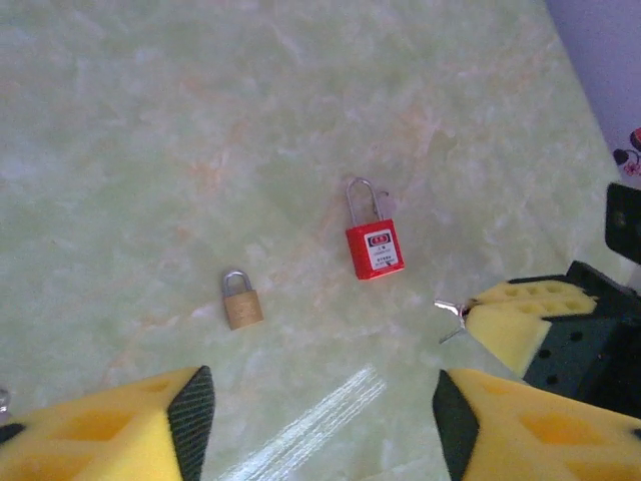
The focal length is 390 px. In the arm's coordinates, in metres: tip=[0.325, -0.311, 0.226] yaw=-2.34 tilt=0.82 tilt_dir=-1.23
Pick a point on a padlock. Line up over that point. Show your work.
Padlock: at (375, 250)
Where the gripper would land: (200, 333)
Error right in the picture ≈ 0.134 m
Error up in the picture ≈ 0.069 m
Picture right, in the arm's axes = (cos(yaw), sin(yaw)) = (cos(-2.34), sin(-2.34)) = (-0.696, -0.718)
Picture up, in the arm's axes = (-sin(yaw), cos(yaw)) = (0.718, -0.696)
Move = error right * picture right + error up * picture up = 0.134 * (-0.696, -0.718) + 0.069 * (0.718, -0.696) = (-0.044, -0.144) m
New position = tip + move = (0.325, -0.311) + (-0.044, -0.144) = (0.281, -0.455) m
Distance to move = sqrt((-0.044)^2 + (-0.144)^2) = 0.151 m
Lined up to begin with (within 0.02 m)? 0.151 >= 0.02, so no
